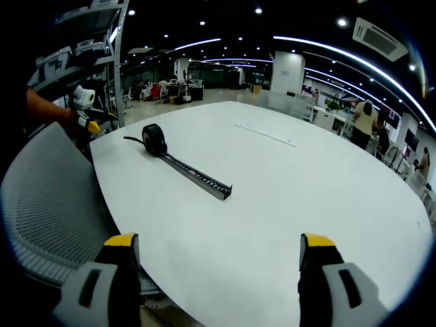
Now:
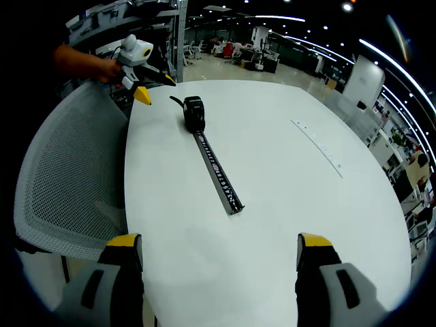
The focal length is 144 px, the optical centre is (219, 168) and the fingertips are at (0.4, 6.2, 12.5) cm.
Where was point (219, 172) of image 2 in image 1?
[197, 174]
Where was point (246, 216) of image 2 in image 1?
[236, 196]
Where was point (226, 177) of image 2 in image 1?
[204, 174]
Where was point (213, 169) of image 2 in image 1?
[190, 173]
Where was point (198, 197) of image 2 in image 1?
[188, 198]
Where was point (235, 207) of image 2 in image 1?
[225, 190]
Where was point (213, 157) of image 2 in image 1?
[185, 166]
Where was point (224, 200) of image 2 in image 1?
[212, 191]
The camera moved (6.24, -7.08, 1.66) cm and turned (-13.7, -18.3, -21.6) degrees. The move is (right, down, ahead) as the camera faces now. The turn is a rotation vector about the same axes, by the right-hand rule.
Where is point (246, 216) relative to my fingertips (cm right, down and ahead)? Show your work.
Same point in image 1: (236, 196)
Lens distortion: too large to triangulate
Depth by eye: about 25.2 cm
Right of the camera: about 5.0 cm
Down from the camera: about 8.9 cm
Offset = (right, down, depth) - fingertips = (5.0, 8.9, 25.2) - (0.4, 6.2, 12.5) = (4.6, 2.7, 12.7) cm
If I closed now, would that point be between the fingertips? no
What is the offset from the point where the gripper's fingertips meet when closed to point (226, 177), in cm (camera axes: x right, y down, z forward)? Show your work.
Same point in image 1: (204, 174)
Lens distortion: small
With the camera's turn undone = (204, 174) rotated by (13.7, 18.3, 21.6) degrees = (255, 142)
Parallax in y = 142 - 177 = -35 px
Pixels from centre = 142 - 168 = -26 px
Depth = (focal length * move down - pixels from centre * move ahead) / parallax = (144 * (-7.08) - (-26) * 1.66) / (-35) = (-1019.52 - (-43.16)) / (-35) = -976.36 / (-35) = 27.9 cm
Right of the camera = (x - centre x) * depth / focal length = (226 - 219) * 27.9 / 144 = 1.4 cm
Down from the camera = (y - centre y) * depth / focal length = (177 - 168) * 27.9 / 144 = 1.7 cm
Offset = (right, down, depth) - fingertips = (1.4, 1.7, 27.9) - (0.4, 6.2, 12.5) = (1.0, -4.5, 15.4) cm
If I closed now, would that point be between the fingertips? no
